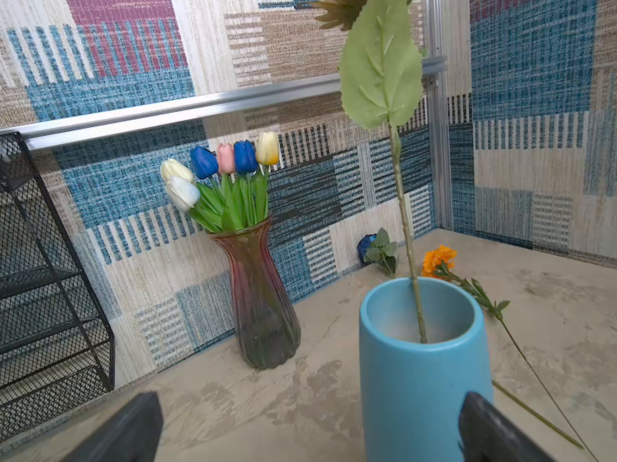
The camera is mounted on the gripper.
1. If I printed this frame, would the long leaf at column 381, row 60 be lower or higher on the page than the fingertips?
Higher
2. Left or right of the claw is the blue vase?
Right
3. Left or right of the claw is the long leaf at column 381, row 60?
Right
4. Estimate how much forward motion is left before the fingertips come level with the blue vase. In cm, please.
About 5.1 cm
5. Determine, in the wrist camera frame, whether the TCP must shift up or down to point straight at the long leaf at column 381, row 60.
Up
